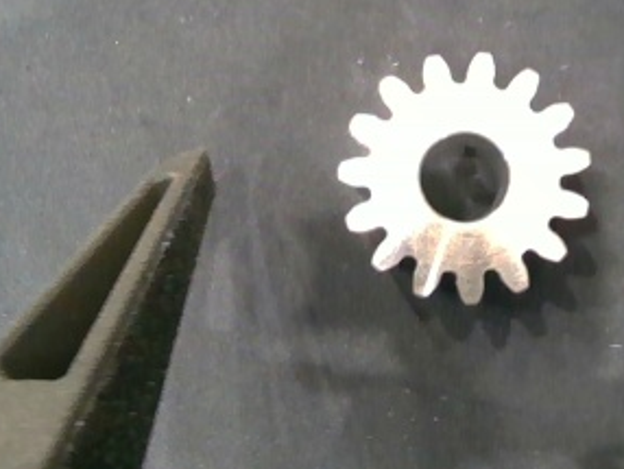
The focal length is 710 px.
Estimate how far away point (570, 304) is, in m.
0.141
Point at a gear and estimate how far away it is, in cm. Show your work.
Position in the image: (470, 112)
Edge pixels: (379, 94), (541, 256)
Size in the image = √((541 - 379)² + (256 - 94)²) = 229 px
Real size ≈ 3.8 cm
Distance = focal length · real size / size in the image = 710 · 3.8 / 229 = 11.8 cm
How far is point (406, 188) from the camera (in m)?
0.118
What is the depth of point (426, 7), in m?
0.144
